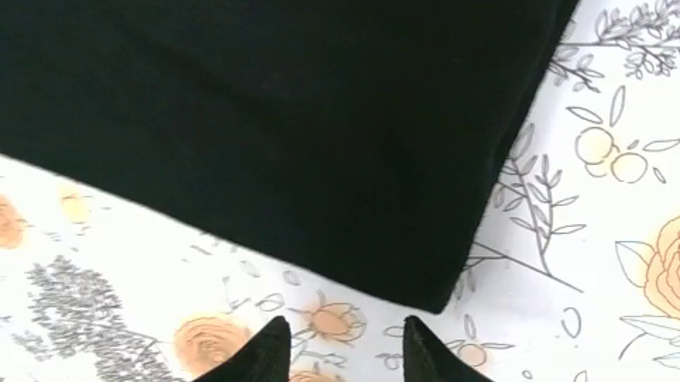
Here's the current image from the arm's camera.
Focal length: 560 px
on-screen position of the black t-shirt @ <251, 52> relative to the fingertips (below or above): above
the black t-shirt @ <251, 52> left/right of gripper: left
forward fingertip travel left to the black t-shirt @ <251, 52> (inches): 2.2
